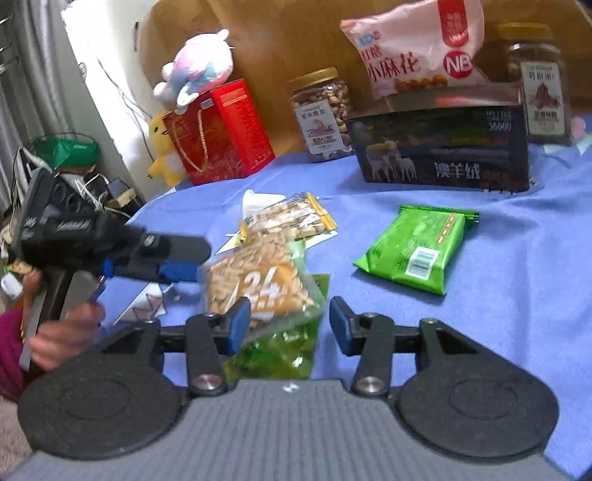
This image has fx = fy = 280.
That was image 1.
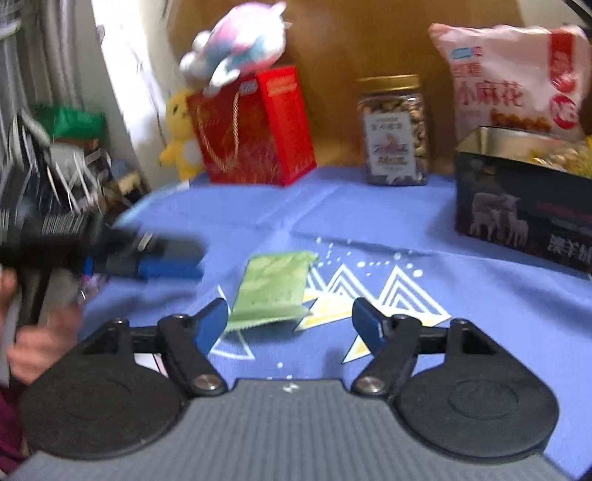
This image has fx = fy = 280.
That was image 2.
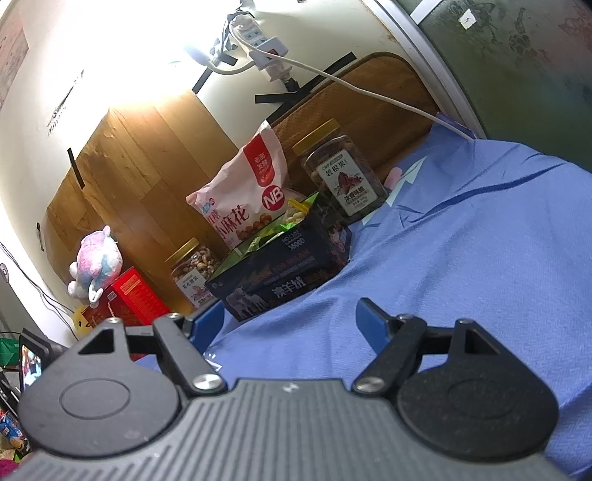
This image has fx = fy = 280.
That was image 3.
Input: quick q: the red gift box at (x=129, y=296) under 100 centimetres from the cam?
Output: Yep.
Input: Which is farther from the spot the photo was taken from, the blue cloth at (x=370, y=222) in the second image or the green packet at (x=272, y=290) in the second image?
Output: The blue cloth.
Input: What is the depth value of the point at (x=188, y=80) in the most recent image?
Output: 48.4 centimetres.
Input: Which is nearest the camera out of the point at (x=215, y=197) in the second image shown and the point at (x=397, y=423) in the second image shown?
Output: The point at (x=397, y=423) in the second image shown.
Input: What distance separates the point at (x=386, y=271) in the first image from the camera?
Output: 17.3 centimetres.
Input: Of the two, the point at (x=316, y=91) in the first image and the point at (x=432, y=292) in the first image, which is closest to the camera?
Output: The point at (x=432, y=292) in the first image.
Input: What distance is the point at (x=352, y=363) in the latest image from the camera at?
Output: 18.4 centimetres.
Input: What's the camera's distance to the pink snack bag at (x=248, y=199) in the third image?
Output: 47.9 centimetres.
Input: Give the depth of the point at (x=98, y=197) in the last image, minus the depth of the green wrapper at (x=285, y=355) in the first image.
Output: 43.8 centimetres.
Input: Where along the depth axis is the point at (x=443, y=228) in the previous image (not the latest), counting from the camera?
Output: 24.3 centimetres.
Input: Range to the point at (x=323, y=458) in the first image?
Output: 3.6 centimetres.
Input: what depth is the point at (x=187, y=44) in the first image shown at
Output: 42.9 centimetres.
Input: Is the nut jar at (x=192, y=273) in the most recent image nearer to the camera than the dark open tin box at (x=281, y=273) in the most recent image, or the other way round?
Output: The dark open tin box.
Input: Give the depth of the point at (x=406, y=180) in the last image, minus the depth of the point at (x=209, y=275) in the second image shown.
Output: 12.7 centimetres.
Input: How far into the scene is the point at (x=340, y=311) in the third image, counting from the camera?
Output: 24.2 centimetres.
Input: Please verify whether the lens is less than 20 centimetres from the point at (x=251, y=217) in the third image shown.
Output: Nope.
